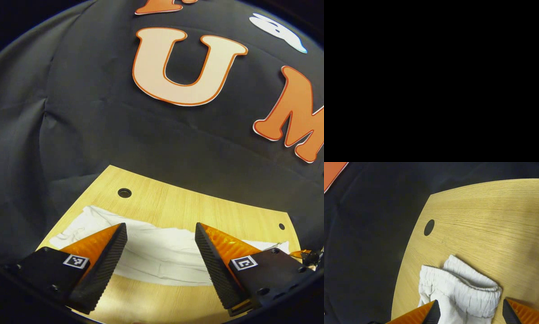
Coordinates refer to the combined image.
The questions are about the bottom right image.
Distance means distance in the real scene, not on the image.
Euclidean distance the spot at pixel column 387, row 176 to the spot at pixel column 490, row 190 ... 14.7 inches
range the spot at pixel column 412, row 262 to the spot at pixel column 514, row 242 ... 13.1 inches
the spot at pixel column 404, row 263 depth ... 19.0 inches
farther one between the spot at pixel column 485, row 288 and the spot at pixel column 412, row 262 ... The spot at pixel column 412, row 262
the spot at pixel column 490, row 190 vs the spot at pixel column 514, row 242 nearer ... The spot at pixel column 514, row 242
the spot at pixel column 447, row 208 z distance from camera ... 13.7 inches
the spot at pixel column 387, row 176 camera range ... 15.1 inches
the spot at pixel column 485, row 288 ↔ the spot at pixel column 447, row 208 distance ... 10.9 inches
